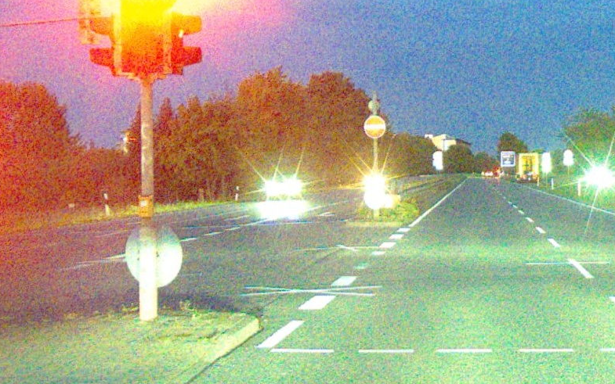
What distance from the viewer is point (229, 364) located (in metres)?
10.3

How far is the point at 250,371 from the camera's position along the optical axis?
394 inches

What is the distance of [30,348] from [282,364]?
214 centimetres

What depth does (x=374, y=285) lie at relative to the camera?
17586 mm

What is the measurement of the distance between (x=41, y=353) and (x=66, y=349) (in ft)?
0.70

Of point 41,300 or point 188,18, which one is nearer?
point 188,18

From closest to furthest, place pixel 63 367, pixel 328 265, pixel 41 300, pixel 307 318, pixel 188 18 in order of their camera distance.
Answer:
pixel 63 367 < pixel 188 18 < pixel 307 318 < pixel 41 300 < pixel 328 265

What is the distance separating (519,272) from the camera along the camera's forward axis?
19396 mm

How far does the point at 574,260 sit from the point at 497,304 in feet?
25.6

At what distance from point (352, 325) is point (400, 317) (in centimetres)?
96

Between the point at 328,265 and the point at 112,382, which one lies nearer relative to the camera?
the point at 112,382

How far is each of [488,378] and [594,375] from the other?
0.81 meters

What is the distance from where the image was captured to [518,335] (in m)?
12.0

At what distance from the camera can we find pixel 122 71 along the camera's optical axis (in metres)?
12.1

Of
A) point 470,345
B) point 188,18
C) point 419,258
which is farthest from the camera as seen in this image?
point 419,258

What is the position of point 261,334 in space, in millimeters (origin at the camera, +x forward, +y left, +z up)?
(12158, 427, -1281)

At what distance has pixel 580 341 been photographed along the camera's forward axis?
11.4 m

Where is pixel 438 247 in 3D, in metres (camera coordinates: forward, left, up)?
(26.31, -2.70, -1.10)

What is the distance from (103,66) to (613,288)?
7.91 m

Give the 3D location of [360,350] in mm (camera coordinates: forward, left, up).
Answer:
(10976, -458, -1309)

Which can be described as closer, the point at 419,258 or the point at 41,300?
the point at 41,300

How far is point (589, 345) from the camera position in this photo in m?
11.1

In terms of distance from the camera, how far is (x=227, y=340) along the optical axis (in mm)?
11079
